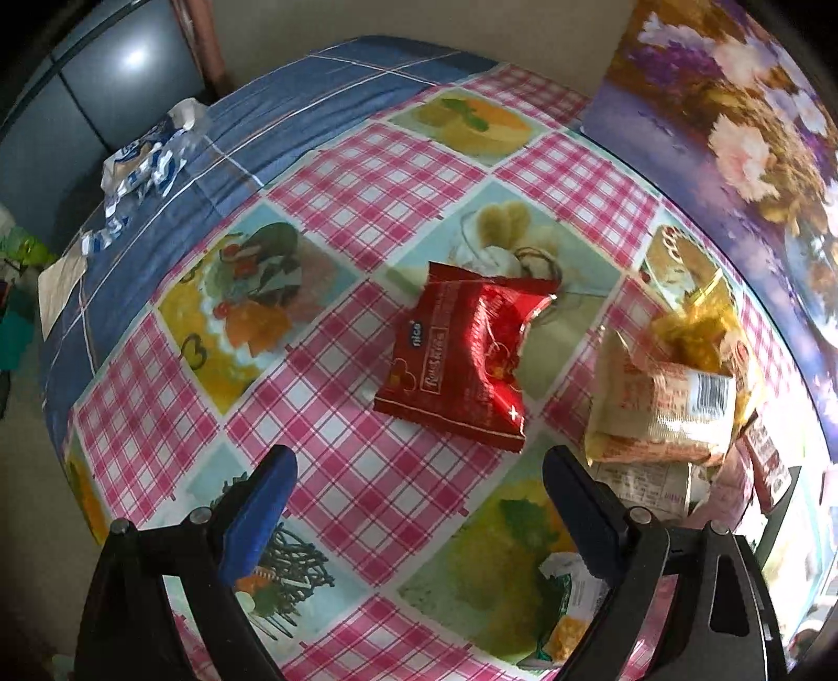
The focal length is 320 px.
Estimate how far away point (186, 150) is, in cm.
22.2
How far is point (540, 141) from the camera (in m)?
0.225
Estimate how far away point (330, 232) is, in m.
0.192
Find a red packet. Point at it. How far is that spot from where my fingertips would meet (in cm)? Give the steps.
Where the fingertips would meet: at (417, 443), depth ≈ 13.1 cm
Red packet: at (458, 346), depth ≈ 12.9 cm
Ahead = object depth − fingertip depth = 12.9 − 13.1 = -0.2 cm
Right of the fingertips ≈ 1.7 cm
Down from the fingertips ≈ -4.0 cm
Distance = √(ahead² + right² + down²) = √((-0.2)² + 1.7² + (-4.0)²) = 4.4 cm
